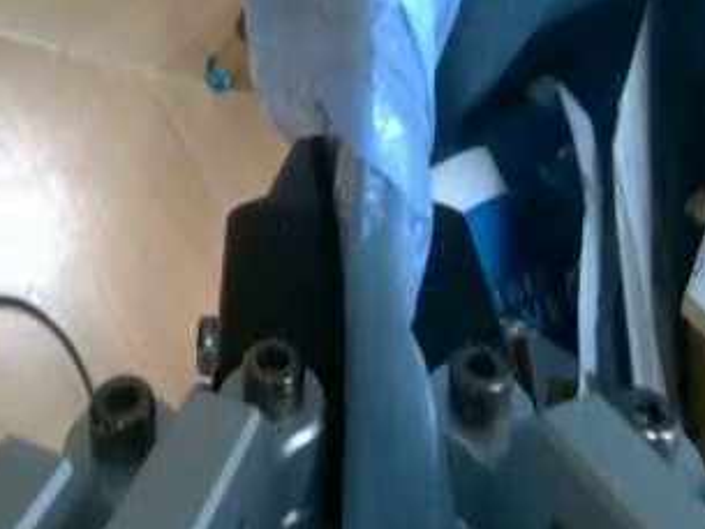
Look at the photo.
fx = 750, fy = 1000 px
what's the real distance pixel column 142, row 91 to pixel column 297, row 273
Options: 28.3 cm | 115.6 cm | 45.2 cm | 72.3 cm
72.3 cm

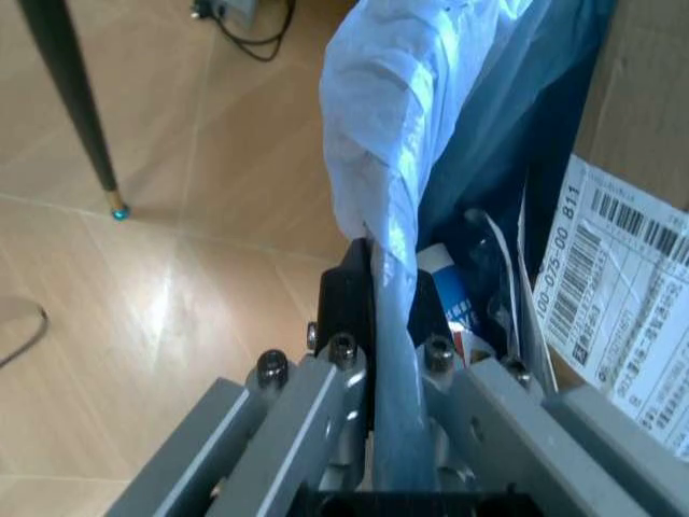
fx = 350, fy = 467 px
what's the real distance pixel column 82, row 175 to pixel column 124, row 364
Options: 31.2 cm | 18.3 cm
31.2 cm

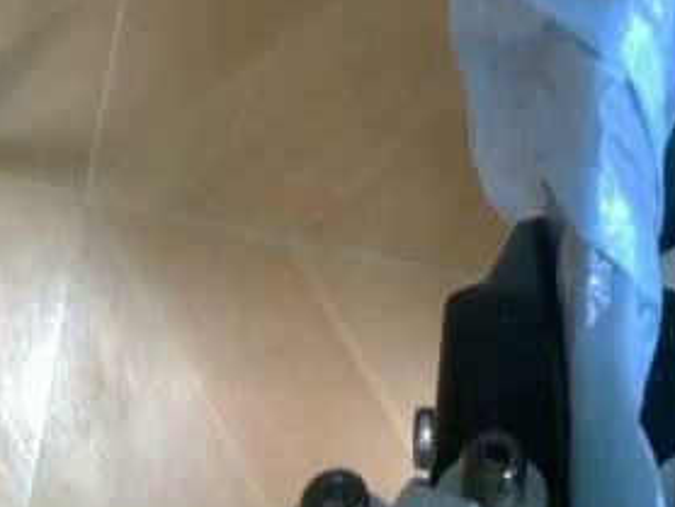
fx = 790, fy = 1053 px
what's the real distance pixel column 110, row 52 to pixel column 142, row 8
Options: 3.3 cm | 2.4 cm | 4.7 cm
4.7 cm

